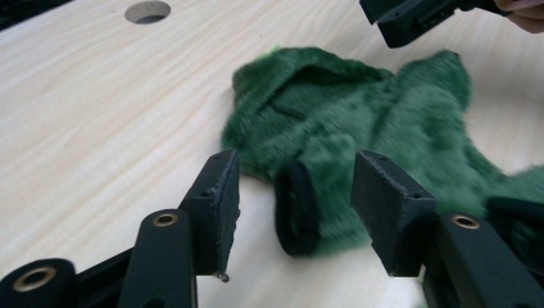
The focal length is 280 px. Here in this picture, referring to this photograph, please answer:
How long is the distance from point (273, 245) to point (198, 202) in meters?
0.11

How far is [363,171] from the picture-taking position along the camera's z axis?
95mm

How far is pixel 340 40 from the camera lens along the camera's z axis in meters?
0.29

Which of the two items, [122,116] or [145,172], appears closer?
[145,172]

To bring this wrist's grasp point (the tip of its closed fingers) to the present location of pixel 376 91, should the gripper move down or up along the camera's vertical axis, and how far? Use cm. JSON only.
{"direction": "up", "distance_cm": 5.1}

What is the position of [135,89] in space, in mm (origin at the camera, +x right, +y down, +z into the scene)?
(-119, -57, 241)

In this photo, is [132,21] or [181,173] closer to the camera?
[181,173]

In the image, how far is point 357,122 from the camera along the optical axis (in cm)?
17.9

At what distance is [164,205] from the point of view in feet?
0.60

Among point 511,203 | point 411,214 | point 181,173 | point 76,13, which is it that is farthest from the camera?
point 76,13

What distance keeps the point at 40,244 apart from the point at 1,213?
0.124ft

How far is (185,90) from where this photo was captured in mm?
242

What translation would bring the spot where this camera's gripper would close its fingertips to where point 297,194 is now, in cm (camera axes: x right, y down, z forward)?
(0.3, 1.3, 2.9)

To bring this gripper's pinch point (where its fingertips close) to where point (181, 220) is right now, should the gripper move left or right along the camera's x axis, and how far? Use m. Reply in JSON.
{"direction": "left", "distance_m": 0.032}

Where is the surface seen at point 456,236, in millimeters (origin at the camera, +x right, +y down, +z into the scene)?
(41, 18, 62)

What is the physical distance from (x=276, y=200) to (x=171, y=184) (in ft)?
0.26

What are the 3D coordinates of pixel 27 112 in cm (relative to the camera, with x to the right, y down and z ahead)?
(-19.8, -3.4, 22.4)

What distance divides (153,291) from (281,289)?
0.12m

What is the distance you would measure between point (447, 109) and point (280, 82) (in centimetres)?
10.3

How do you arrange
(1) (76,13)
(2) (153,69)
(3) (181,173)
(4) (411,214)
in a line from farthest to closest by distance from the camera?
(1) (76,13) > (2) (153,69) > (3) (181,173) > (4) (411,214)

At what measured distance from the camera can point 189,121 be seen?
223 millimetres

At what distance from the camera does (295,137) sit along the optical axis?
0.587 ft

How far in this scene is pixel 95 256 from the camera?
16.4cm

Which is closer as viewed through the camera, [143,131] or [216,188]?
[216,188]

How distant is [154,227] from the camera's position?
0.07m

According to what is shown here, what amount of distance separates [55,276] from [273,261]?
4.96 inches

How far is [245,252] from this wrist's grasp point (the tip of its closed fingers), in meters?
0.08
